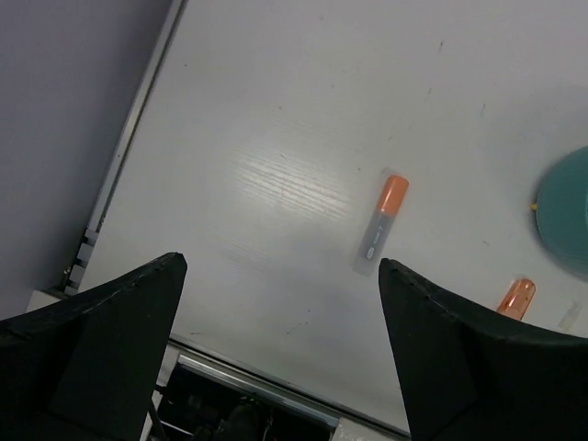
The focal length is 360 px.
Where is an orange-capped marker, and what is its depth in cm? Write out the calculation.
Position in the image: (395, 188)
Edges: (360, 273), (399, 177)
Span in pixels = √((399 − 360)² + (273 − 177)²) = 104 px
Real span ≈ 11.8 cm
Distance = focal length × real span / span in pixels = 360 × 11.8 / 104 = 40.8 cm
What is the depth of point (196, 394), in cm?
42.3
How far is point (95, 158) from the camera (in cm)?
43.9
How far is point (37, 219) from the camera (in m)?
0.39
